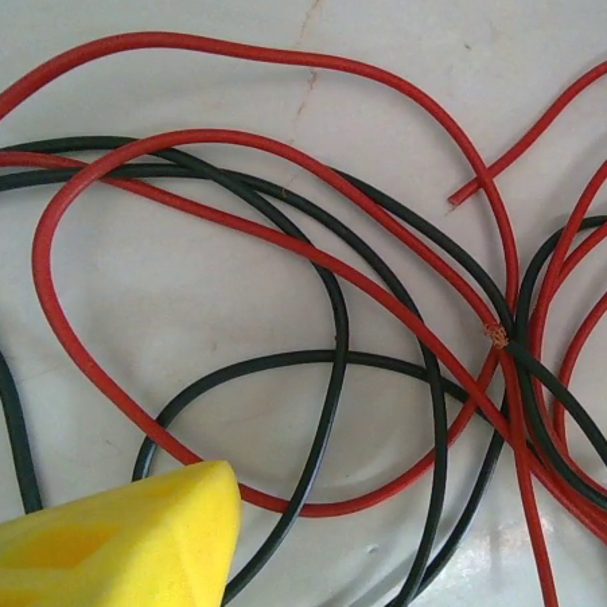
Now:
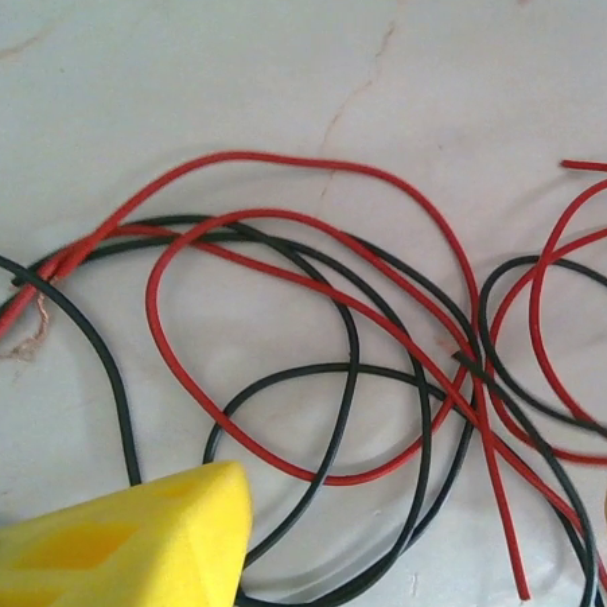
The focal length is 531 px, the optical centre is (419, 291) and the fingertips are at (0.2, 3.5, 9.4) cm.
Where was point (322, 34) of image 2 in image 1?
out of view
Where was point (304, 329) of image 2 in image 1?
[272, 303]
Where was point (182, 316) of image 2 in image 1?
[93, 284]
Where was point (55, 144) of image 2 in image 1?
out of view
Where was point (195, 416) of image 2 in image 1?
[120, 424]
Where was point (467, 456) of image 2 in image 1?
[494, 477]
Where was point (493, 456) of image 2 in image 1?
[528, 478]
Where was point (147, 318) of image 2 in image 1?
[36, 287]
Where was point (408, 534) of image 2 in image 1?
[420, 574]
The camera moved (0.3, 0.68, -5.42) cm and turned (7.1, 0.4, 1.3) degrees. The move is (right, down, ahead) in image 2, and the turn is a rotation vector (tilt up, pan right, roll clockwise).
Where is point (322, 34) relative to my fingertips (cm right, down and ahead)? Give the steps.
Same point in image 1: out of view, so can't triangulate
Depth ≈ 20.2 cm
Right of the camera = (x - centre x) * depth / focal length = (322 - 419) * 20.2 / 531 = -3.7 cm
Down from the camera = (y - centre y) * depth / focal length = (34 - 291) * 20.2 / 531 = -9.8 cm
Offset = (right, down, depth) - fingertips = (-3.7, -9.8, 20.2) - (0.2, 3.5, 9.4) = (-3.9, -13.3, 10.8) cm
Is that point where the fingertips would close? no
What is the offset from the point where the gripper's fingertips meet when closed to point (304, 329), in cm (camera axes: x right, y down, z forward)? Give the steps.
Same point in image 1: (272, 303)
Lens distortion: small
Corrected for the turn = (272, 303) rotated by (-7.1, -0.4, -1.3) degrees = (267, 373)
Parallax in y = 373 - 329 = 44 px
Pixels from centre = 373 - 291 = 82 px
Depth = (focal length * move down - pixels from centre * move ahead) / parallax = (531 * 0.68 - 82 * (-5.42)) / 44 = (361.08 - (-444.44)) / 44 = 805.52 / 44 = 18.3 cm
Right of the camera = (x - centre x) * depth / focal length = (304 - 419) * 18.3 / 531 = -4.0 cm
Down from the camera = (y - centre y) * depth / focal length = (329 - 291) * 18.3 / 531 = 1.3 cm
Offset = (right, down, depth) - fingertips = (-4.0, 1.3, 18.3) - (0.2, 3.5, 9.4) = (-4.2, -2.2, 8.9) cm
Is that point where the fingertips would close? no
